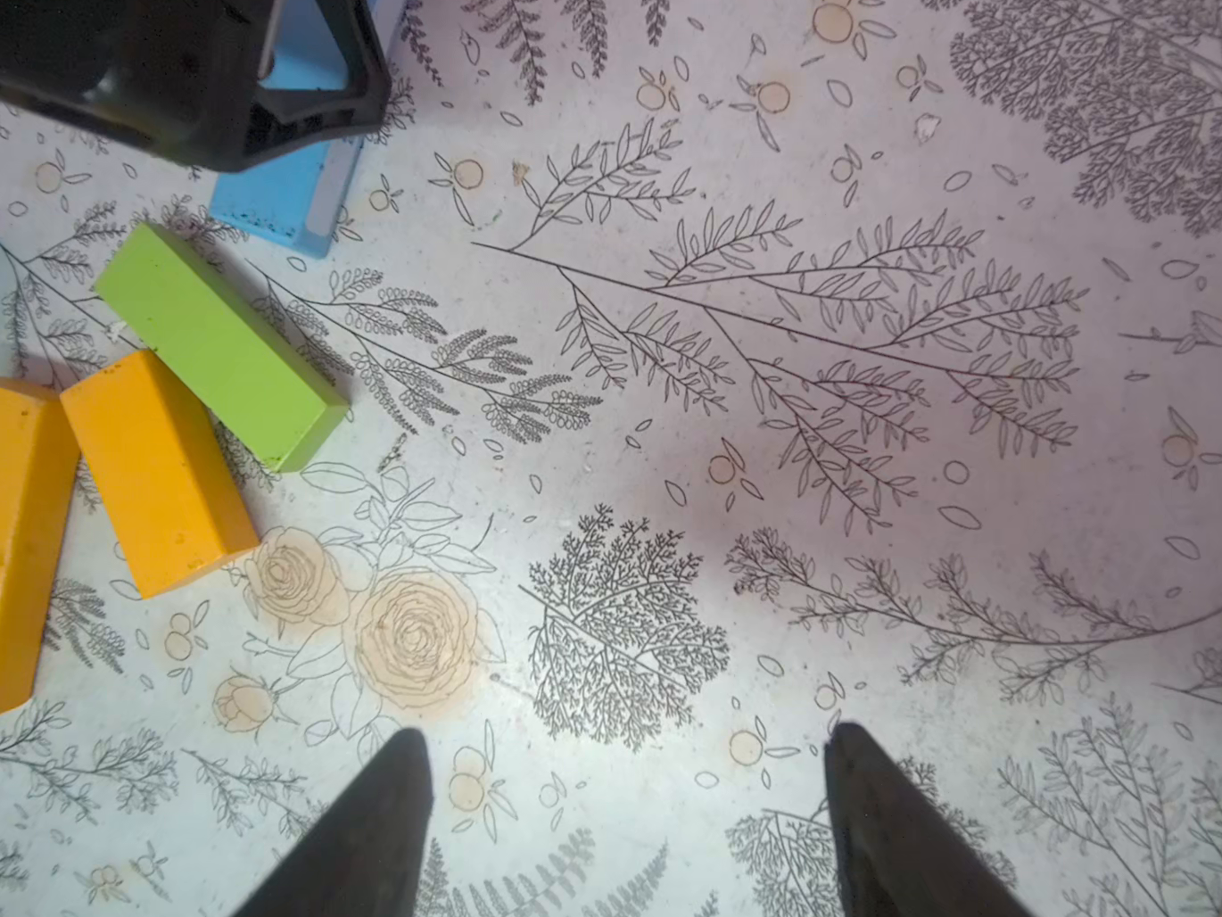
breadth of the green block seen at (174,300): 0.03 m
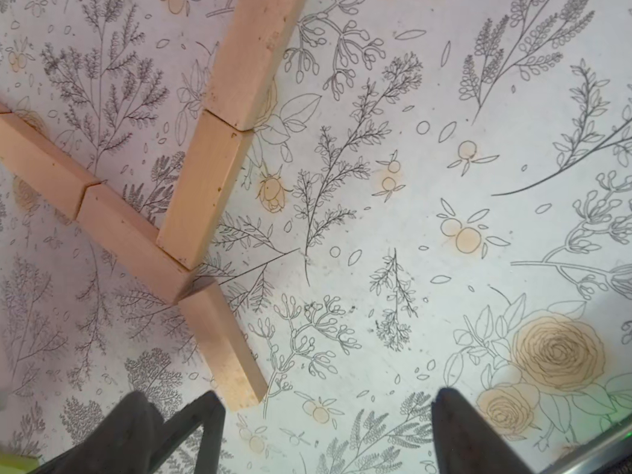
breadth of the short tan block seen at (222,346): 0.03 m
